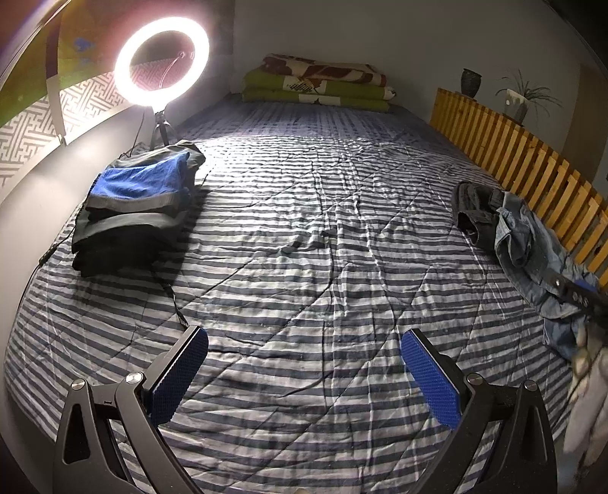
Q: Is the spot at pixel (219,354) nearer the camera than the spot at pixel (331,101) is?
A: Yes
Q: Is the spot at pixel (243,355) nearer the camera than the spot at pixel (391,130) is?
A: Yes
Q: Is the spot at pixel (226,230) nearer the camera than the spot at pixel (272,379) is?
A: No
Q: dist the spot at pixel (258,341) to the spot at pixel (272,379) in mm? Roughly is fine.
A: 48 mm
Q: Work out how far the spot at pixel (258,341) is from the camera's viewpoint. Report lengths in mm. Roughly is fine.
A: 253 mm
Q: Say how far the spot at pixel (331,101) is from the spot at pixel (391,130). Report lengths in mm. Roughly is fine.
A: 404 mm
